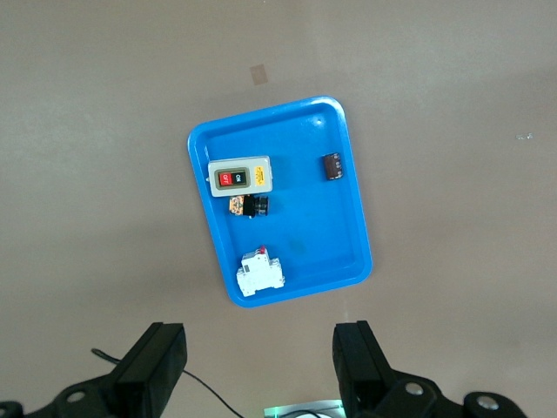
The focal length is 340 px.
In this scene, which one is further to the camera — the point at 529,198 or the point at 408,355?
the point at 408,355

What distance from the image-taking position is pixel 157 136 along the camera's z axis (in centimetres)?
57.9

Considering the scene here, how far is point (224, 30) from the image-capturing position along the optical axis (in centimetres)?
54.9

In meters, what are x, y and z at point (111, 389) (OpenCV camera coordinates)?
(-0.071, 0.074, 0.140)

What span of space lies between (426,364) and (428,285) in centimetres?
17.4

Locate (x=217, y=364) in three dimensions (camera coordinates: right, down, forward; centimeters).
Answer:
(-12.8, 30.2, 66.9)

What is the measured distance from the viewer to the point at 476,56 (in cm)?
56.5

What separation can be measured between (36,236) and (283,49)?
21.64 inches

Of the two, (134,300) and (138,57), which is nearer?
(138,57)

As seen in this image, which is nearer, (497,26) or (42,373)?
(497,26)

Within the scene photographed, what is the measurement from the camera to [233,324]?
653 mm

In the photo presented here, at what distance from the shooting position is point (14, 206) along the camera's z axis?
597mm

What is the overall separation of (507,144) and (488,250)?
0.196m

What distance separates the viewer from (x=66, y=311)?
639mm

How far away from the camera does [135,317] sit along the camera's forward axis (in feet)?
2.114

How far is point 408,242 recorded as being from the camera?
2.062ft

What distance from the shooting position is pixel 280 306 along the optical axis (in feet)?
2.127

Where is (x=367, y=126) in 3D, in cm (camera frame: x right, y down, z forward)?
(15.0, -14.9, 58.4)

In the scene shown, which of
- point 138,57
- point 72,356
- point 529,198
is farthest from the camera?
point 72,356

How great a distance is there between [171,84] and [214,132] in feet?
0.354

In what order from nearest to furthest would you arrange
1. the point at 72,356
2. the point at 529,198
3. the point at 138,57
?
the point at 138,57
the point at 529,198
the point at 72,356

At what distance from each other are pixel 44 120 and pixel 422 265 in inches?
28.42

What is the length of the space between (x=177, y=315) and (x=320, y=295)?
277 mm
